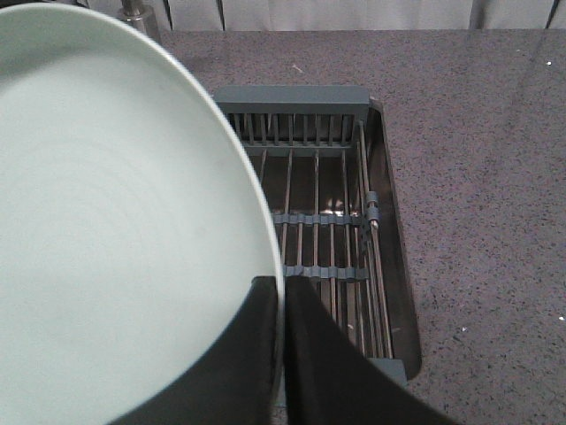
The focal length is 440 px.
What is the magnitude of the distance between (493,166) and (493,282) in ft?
0.46

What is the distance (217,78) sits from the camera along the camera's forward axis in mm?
568

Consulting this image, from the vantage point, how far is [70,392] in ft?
0.50

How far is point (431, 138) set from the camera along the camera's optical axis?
1.535 ft

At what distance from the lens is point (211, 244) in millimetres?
145

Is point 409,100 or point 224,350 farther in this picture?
point 409,100

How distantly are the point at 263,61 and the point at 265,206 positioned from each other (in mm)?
497

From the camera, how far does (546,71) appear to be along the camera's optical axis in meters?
0.55

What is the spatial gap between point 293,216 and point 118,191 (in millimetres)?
332

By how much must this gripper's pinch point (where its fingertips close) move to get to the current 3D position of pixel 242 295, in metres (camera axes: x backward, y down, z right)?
(-0.020, 0.001, -0.013)

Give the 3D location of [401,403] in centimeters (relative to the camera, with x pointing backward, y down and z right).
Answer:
(-6.4, 2.9, 1.7)

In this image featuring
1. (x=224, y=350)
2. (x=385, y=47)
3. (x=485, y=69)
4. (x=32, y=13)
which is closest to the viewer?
(x=224, y=350)

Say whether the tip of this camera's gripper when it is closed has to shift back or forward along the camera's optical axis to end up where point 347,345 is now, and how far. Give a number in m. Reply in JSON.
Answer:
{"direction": "back", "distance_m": 0.037}

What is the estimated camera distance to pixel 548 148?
0.45m

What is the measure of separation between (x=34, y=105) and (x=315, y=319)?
131 millimetres

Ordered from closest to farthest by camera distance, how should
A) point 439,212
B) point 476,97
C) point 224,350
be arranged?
point 224,350 → point 439,212 → point 476,97

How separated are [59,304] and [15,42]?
9.1 centimetres

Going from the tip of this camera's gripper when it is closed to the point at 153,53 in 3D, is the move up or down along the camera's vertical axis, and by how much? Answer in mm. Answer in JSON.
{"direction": "up", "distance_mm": 74}

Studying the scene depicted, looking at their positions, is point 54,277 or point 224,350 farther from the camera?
point 54,277

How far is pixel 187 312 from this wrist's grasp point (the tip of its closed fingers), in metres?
0.04

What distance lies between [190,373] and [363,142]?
1.503 feet

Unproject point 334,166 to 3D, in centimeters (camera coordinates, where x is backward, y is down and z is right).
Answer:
(-54.2, -4.0, 6.4)

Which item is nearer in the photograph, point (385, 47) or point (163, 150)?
point (163, 150)

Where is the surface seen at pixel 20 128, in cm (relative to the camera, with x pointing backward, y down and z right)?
(-16.3, -2.6, -9.6)

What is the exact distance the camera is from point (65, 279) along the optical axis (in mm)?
161

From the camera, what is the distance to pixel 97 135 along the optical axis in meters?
0.16

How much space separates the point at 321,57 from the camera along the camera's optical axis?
59.5 cm
